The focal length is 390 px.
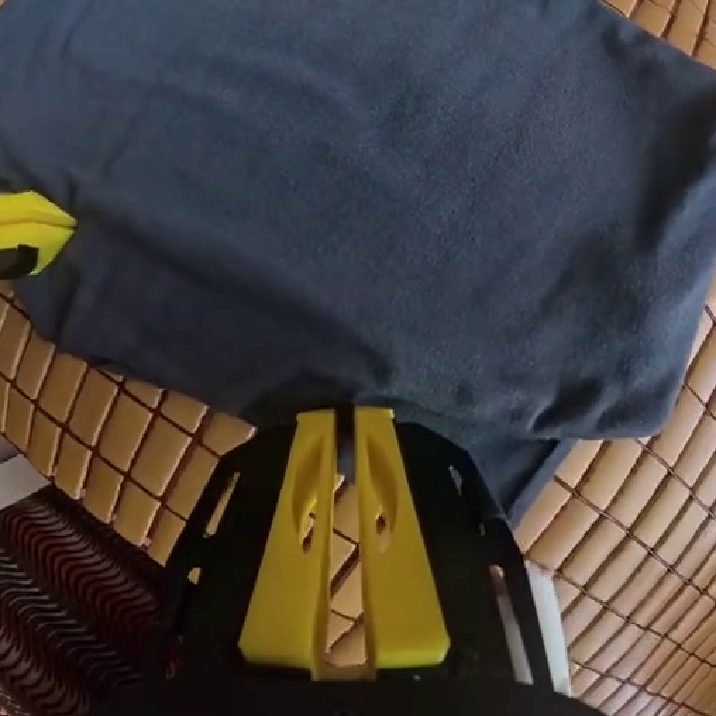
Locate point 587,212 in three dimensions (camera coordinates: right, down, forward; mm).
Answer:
(111, -74, 170)

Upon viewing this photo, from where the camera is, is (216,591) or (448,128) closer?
(216,591)

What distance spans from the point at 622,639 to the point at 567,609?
2.46 inches

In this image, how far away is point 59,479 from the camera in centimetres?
19.2

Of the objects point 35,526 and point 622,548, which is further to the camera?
point 35,526

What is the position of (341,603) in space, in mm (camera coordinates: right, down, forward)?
(-8, 132, 186)

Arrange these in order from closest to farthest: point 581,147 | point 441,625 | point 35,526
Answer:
1. point 441,625
2. point 581,147
3. point 35,526

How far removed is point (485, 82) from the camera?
0.565 ft

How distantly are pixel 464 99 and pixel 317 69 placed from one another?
7.4cm

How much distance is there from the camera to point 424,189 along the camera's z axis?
17.3cm

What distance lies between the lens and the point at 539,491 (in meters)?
0.18

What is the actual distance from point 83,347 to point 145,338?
4.1 centimetres

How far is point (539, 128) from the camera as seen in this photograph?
0.17 m

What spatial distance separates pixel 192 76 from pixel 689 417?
13.01 inches

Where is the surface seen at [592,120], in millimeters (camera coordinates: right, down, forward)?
(124, -130, 172)

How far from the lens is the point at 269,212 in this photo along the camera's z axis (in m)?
0.17

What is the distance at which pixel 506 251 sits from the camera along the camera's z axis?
173mm

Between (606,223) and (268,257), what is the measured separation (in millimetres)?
163

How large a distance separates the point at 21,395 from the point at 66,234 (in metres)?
0.10

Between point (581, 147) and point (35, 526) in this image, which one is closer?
point (581, 147)

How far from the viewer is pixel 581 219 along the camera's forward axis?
0.17 meters

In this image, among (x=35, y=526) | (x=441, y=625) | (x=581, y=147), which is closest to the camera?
(x=441, y=625)

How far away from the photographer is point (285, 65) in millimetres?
174
